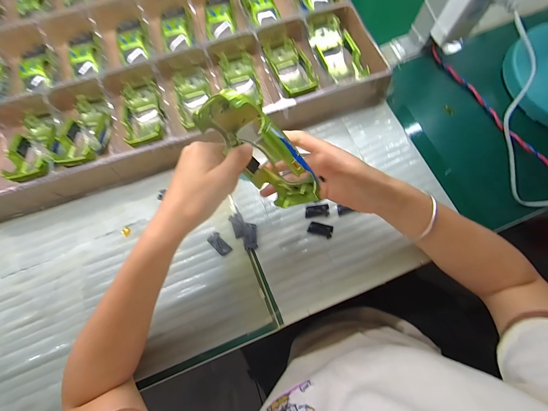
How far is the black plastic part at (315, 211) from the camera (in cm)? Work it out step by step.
Edge pixels: (305, 212), (328, 210)
Real span ≈ 3.3 cm
Span in pixels = √((328 − 305)² + (212 − 210)²) = 23 px
Focal length ≈ 250 px
Distance = focal length × real span ÷ span in pixels = 250 × 3.3 ÷ 23 = 35.9 cm
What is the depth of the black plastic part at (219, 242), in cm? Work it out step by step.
Edge pixels: (210, 234), (227, 254)
Real span ≈ 3.6 cm
Span in pixels = √((227 − 210)² + (254 − 234)²) = 26 px
Distance = focal length × real span ÷ span in pixels = 250 × 3.6 ÷ 26 = 34.6 cm
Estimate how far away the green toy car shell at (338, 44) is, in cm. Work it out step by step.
Edge pixels: (317, 15), (356, 79)
Real span ≈ 12.0 cm
Span in pixels = √((356 − 317)² + (79 − 15)²) = 75 px
Distance = focal length × real span ÷ span in pixels = 250 × 12.0 ÷ 75 = 40.0 cm
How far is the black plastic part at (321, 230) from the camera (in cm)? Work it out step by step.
Edge pixels: (308, 226), (332, 233)
Real span ≈ 3.5 cm
Span in pixels = √((332 − 308)² + (233 − 226)²) = 25 px
Distance = focal length × real span ÷ span in pixels = 250 × 3.5 ÷ 25 = 35.0 cm
